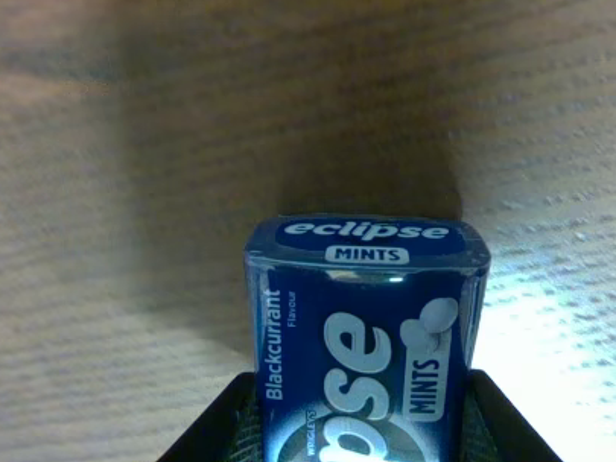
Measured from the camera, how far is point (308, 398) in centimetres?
8.0

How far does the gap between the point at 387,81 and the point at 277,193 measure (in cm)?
2.9

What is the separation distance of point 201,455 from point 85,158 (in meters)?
0.061

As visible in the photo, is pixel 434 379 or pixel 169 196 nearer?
pixel 434 379

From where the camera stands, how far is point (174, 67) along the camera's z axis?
0.295 ft

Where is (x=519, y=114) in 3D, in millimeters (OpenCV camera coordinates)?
(38, -21, 85)

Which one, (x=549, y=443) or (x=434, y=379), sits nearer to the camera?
(x=434, y=379)

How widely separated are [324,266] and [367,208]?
0.077 feet

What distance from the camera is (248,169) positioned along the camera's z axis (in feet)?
0.310

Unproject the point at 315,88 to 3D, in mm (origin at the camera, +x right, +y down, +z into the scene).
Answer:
(2, -25, 88)

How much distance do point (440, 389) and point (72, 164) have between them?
7.9 centimetres

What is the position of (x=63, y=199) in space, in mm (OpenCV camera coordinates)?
(-48, -6, 101)

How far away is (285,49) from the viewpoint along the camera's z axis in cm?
8.7

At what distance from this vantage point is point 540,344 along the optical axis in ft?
0.325

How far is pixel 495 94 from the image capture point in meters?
0.084

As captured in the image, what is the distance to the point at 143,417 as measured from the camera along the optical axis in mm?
117

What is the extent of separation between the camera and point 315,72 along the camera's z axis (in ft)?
0.286

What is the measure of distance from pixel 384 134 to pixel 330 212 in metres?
0.018

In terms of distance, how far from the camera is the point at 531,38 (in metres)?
0.081
